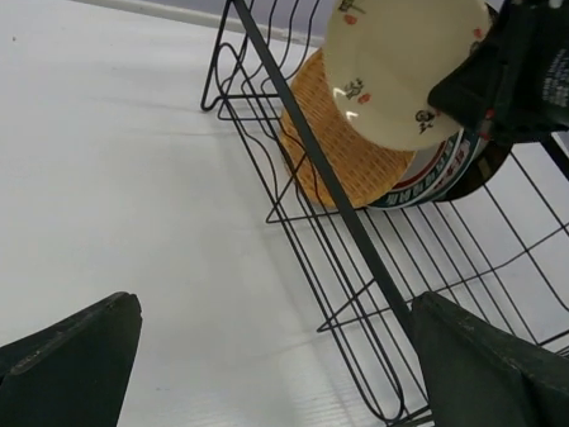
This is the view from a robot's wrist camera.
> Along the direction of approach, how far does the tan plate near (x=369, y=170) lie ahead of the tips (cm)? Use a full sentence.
Counting only the direction the gripper points, the tan plate near (x=369, y=170) is ahead of the jaw tips by 28.2 centimeters.
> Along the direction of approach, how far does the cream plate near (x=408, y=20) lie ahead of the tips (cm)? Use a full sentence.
Counting only the direction the gripper points, the cream plate near (x=408, y=20) is ahead of the jaw tips by 29.0 centimeters.
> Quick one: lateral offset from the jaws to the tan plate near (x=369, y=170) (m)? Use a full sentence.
Measured sideways from the fingers, the position of the tan plate near (x=369, y=170) is 0.080 meters to the right.
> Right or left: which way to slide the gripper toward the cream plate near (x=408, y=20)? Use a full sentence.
In this image, the cream plate near (x=408, y=20) sits on the gripper's right.
